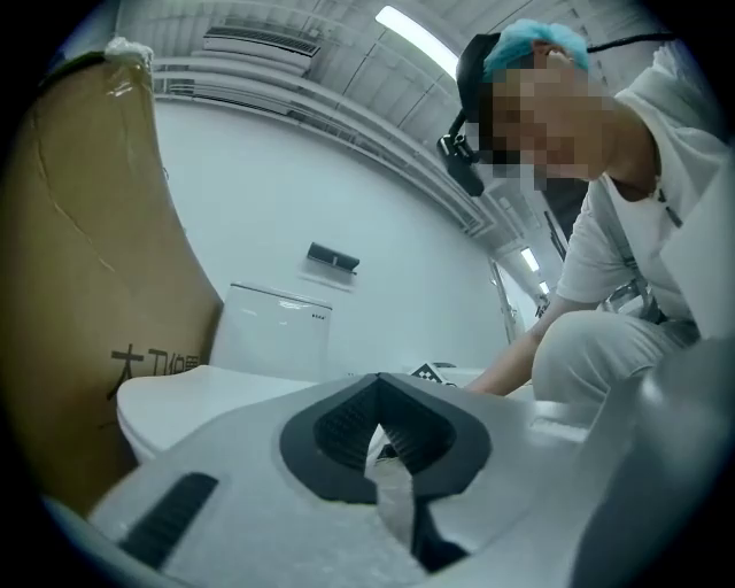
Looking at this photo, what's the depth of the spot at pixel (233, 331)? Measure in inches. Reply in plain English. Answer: Close to 17.1 inches.
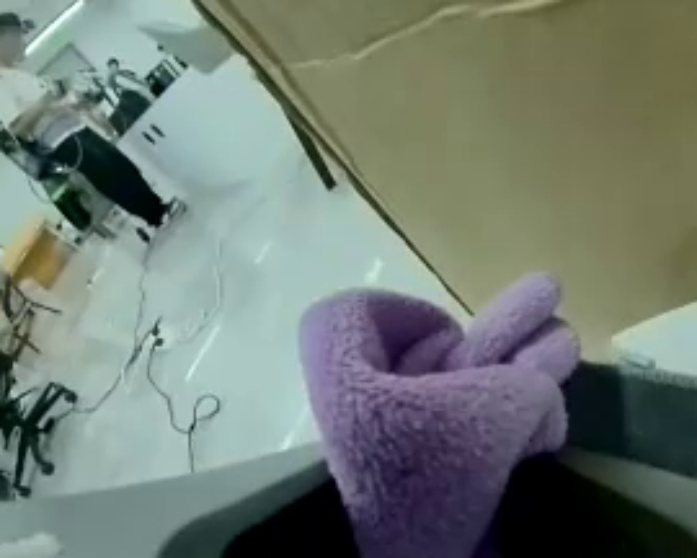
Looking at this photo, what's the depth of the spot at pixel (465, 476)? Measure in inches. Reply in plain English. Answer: Close to 2.9 inches.
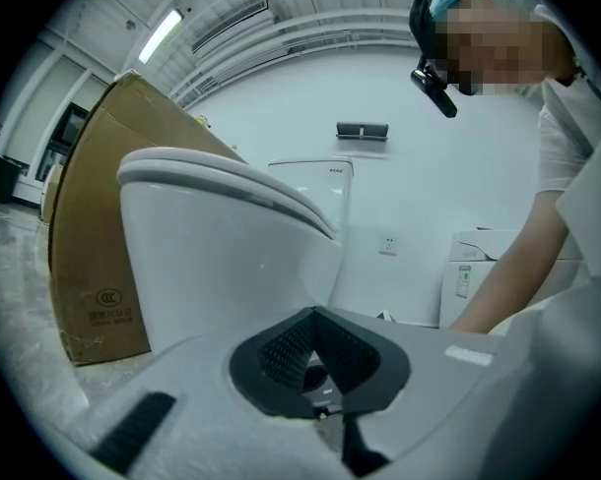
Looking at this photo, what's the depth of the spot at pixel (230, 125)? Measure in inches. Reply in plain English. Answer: Close to 48.5 inches.
